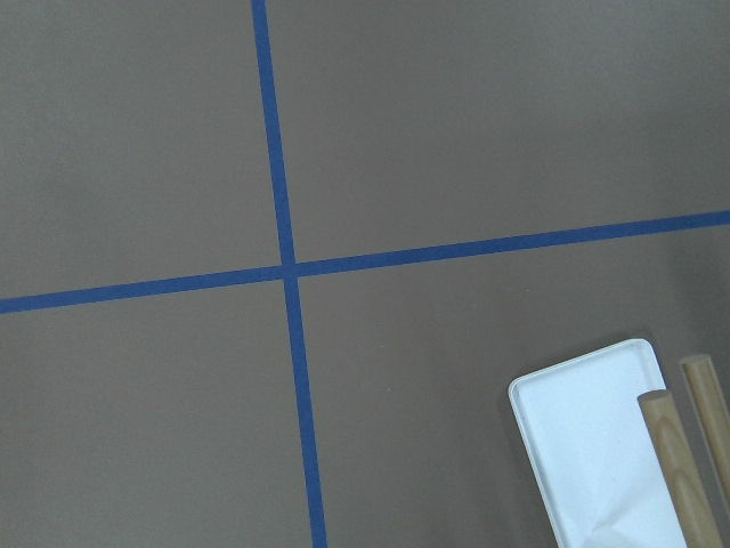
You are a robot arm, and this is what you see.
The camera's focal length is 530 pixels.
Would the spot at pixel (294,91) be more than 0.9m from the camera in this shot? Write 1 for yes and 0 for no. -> 0
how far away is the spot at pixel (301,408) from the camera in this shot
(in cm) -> About 36.9cm.
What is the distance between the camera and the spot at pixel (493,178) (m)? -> About 0.382m.
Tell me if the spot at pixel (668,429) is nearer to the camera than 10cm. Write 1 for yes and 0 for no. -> 0
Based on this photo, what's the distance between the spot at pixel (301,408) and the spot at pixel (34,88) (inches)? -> About 11.6in.
